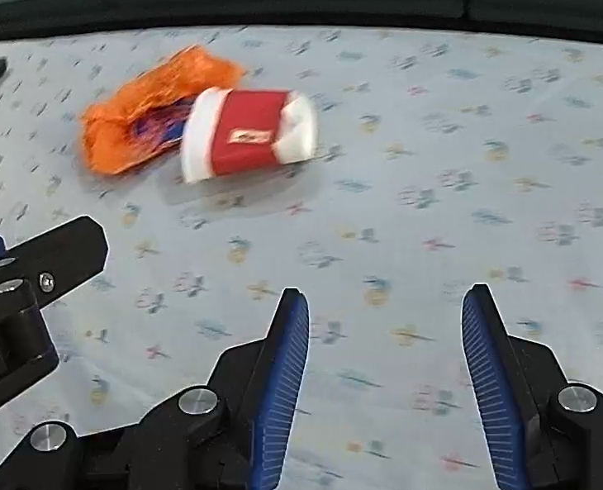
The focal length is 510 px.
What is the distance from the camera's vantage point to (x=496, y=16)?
732mm

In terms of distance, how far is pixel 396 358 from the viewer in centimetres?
29.2

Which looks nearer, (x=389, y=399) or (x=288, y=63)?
(x=389, y=399)

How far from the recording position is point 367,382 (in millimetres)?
288

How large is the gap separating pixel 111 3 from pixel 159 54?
1.803 ft

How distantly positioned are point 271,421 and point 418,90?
34.8cm

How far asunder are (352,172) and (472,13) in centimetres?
56.6

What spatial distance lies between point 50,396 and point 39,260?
0.788 ft

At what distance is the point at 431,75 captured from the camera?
1.279 ft

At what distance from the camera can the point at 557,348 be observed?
0.886ft

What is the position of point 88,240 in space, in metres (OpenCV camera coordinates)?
(-0.068, 0.000, 0.153)

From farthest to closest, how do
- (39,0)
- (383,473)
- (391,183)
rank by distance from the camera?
1. (39,0)
2. (391,183)
3. (383,473)

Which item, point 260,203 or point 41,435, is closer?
point 41,435

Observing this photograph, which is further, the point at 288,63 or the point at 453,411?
the point at 288,63

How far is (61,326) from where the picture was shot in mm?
343

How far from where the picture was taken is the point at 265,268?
337 mm

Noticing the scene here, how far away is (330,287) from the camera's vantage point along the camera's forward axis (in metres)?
0.321

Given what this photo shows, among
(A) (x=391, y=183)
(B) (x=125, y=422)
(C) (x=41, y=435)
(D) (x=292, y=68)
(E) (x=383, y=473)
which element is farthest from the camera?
(D) (x=292, y=68)

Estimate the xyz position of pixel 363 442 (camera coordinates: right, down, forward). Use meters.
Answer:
(0.031, 0.111, 0.272)

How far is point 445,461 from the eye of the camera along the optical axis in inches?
10.09

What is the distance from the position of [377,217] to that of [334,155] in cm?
6.3

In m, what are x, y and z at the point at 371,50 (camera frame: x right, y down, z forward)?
(0.058, -0.167, 0.417)

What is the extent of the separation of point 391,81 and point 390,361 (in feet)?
0.743
